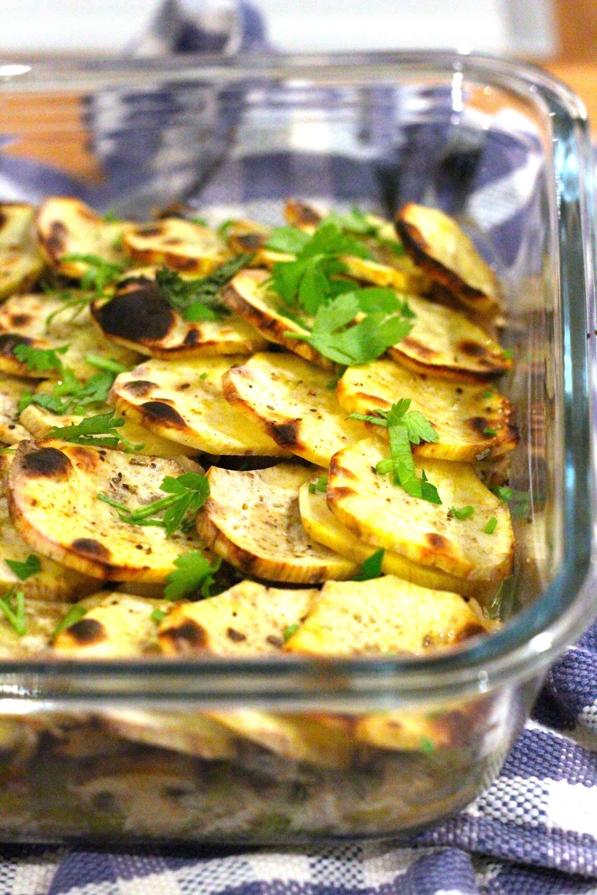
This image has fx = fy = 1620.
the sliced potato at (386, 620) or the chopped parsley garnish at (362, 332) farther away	The chopped parsley garnish
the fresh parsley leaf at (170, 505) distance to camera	0.470 meters
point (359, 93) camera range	0.660 meters
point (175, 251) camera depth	0.576 meters
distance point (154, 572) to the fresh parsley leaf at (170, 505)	0.027 meters
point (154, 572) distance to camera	0.450 meters
